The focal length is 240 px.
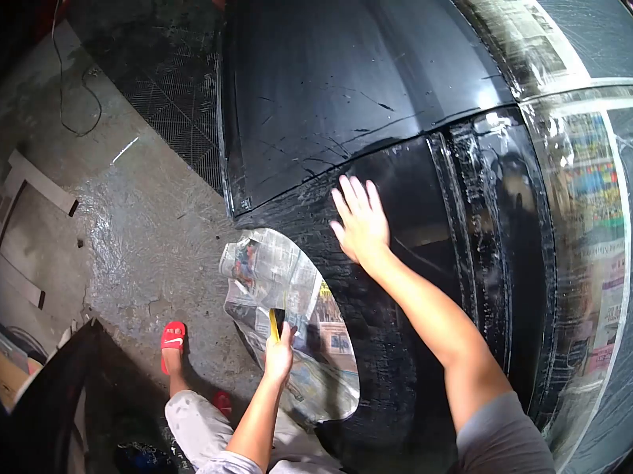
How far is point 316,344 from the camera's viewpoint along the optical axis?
65.4 centimetres

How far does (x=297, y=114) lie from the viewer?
1.868 ft

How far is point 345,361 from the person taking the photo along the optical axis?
601mm

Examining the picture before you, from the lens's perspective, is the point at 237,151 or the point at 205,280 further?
the point at 205,280

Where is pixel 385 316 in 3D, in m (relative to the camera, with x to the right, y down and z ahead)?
(0.145, 0.170, 0.483)

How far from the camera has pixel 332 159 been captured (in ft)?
1.70

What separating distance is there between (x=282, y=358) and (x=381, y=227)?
30.1cm

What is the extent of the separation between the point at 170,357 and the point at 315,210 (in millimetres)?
930

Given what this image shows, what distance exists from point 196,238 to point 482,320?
120.7 cm

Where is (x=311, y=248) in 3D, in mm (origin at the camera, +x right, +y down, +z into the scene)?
(-14, 27, 603)

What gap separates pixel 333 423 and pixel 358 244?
0.71 meters

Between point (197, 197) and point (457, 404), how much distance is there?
50.82 inches

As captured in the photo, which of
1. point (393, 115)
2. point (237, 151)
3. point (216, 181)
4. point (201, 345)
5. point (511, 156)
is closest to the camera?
point (511, 156)

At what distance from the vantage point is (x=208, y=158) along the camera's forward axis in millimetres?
1202

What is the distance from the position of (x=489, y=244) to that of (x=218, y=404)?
131.7 cm

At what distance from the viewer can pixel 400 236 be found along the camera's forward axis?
84.0cm

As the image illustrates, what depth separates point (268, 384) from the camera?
368 millimetres

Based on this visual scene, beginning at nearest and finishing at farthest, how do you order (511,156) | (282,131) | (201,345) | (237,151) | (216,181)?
(511,156) → (282,131) → (237,151) → (201,345) → (216,181)

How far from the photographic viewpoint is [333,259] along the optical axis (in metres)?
0.56

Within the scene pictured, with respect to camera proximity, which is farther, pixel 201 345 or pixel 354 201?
pixel 201 345

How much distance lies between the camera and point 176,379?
70.1 cm

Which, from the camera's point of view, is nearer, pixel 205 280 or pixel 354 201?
pixel 354 201

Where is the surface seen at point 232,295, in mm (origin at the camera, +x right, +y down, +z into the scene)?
(-362, 250, 976)
